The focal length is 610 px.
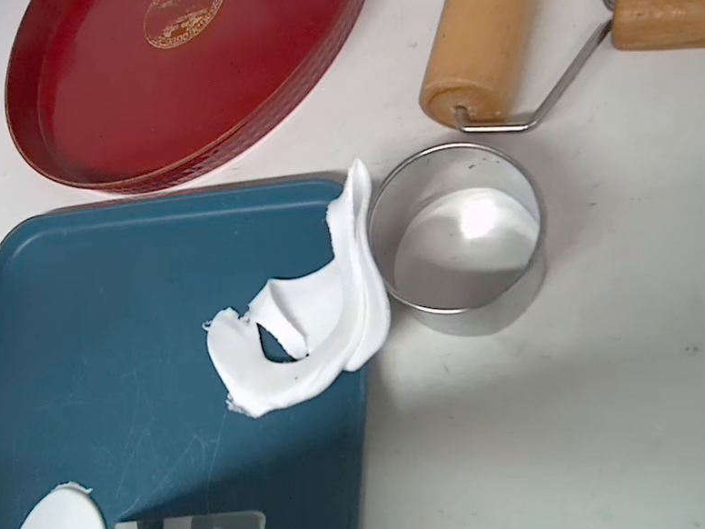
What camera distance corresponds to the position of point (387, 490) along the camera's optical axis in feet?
0.850

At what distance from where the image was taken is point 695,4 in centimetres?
26.1

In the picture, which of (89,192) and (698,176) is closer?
(698,176)

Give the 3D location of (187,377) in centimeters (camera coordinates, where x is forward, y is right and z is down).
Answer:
(30.1, -8.5, 5.3)

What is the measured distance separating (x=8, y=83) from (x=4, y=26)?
131 millimetres

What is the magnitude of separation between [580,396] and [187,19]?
0.331 metres

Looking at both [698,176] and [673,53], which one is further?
[673,53]

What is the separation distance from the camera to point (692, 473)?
0.233 m

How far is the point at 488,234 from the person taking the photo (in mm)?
285

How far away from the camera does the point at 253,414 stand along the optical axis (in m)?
0.279

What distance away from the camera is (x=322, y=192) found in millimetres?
311

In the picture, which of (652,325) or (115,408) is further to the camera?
(115,408)

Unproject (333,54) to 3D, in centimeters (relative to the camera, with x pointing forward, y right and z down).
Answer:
(35.1, -1.3, -11.3)

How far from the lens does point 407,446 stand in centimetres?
26.3

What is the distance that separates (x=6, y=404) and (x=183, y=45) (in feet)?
0.809

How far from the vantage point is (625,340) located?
0.832 feet

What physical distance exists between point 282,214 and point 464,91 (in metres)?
0.106

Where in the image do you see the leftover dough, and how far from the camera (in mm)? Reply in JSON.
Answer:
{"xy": [310, 318], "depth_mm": 285}

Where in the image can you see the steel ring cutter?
(459,244)
